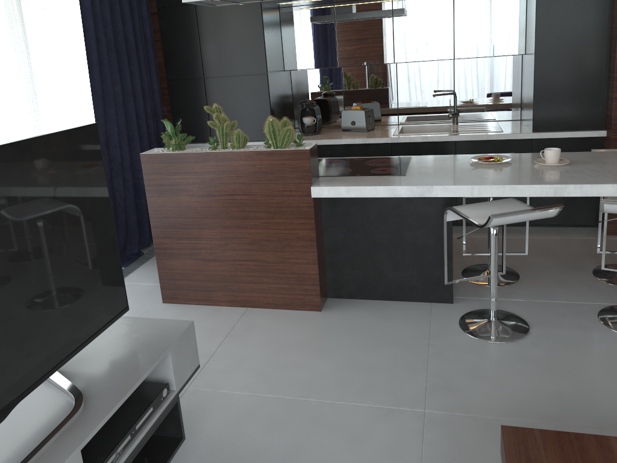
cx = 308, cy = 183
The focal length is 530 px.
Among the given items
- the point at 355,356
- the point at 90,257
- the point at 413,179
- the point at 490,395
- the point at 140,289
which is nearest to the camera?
the point at 90,257

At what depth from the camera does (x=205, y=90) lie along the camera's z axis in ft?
15.0

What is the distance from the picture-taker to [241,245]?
10.2ft

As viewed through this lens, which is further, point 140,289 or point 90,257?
point 140,289

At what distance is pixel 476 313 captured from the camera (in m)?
2.92

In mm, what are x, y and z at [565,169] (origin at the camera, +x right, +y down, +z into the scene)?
(1374, -76, 2847)

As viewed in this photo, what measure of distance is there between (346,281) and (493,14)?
2.57m

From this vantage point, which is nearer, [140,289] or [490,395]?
[490,395]

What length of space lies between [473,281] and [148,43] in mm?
3177

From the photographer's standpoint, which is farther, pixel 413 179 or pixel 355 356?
pixel 413 179

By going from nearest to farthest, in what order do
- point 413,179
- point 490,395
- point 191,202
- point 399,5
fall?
point 490,395 → point 413,179 → point 191,202 → point 399,5

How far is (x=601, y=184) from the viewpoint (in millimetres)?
2527

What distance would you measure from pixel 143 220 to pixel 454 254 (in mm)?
2450

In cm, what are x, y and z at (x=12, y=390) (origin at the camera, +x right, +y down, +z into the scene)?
(-81, 57, 146)

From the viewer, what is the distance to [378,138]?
168 inches

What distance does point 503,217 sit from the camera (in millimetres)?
2386

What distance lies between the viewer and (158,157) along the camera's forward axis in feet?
10.2

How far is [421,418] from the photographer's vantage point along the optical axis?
2.16 meters

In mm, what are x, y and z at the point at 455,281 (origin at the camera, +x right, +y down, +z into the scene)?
(805, 533, 2919)

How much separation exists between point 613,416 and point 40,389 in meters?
2.10

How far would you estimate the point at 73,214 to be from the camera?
5.57ft

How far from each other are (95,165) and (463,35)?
11.4 feet

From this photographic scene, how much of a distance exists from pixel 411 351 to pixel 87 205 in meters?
1.70
